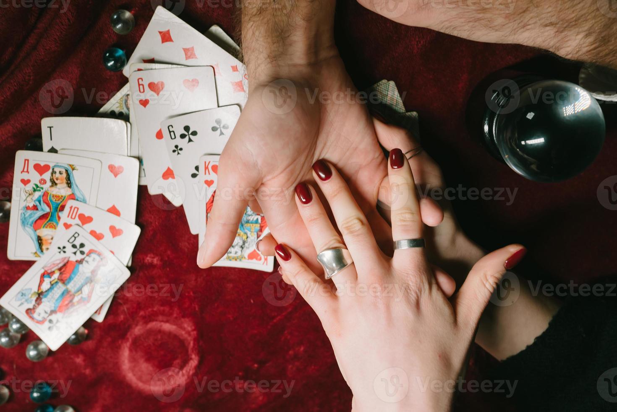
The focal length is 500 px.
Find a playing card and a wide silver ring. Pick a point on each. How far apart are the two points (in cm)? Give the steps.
Playing card: at (162, 106), depth ~ 37.9 cm
Wide silver ring: at (334, 260), depth ~ 30.0 cm
Offset in the image plane ~ 16.6 cm
Depth offset = 37.9 - 30.0 = 7.9 cm
Straight-line distance = sqrt(offset in the image plane**2 + depth offset**2) = sqrt(16.6**2 + 7.9**2) = 18.4 cm
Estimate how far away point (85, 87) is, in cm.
38.8
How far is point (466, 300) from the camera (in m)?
0.294
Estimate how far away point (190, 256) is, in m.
0.396
